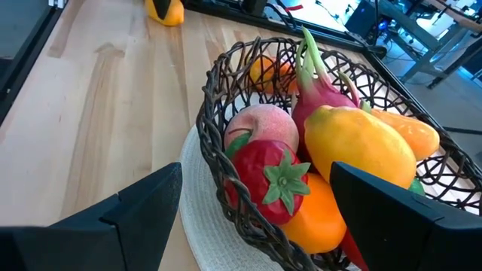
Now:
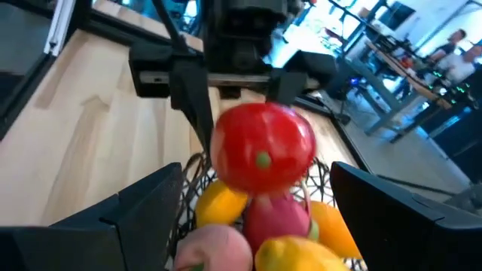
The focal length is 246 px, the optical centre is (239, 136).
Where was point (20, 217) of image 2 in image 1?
[51, 155]
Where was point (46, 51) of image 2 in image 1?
[51, 4]
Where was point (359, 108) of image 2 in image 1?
[390, 55]
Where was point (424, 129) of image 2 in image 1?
[467, 69]
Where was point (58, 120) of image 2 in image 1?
[73, 67]
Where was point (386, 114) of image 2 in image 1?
[422, 56]
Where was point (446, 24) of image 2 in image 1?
out of view
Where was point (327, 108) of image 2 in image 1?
[359, 42]
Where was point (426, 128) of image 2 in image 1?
[470, 67]
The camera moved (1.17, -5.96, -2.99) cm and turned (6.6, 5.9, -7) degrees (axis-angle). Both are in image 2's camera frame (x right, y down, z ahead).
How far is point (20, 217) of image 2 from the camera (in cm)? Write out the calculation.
Same point in image 1: (51, 155)
Lens distortion: small
Without the rotation = (51, 155) rotated by (-6.6, -5.9, 7) degrees = (2, 160)
Parallax in y = 160 - 217 = -57 px
Pixels from centre = 160 - 136 = 24 px
Depth = (focal length * move down - pixels from centre * move ahead) / parallax = (246 * (-5.96) - 24 * (-2.99)) / (-57) = (-1466.16 - (-71.76)) / (-57) = -1394.4 / (-57) = 24.5 cm
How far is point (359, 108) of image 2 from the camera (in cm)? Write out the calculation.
Same point in image 1: (390, 55)
Lens distortion: small
Without the rotation = (390, 55) rotated by (-6.6, -5.9, 7) degrees = (360, 105)
Parallax in y = 105 - 108 = -3 px, too small to triangulate
Depth ≈ 384.5 cm
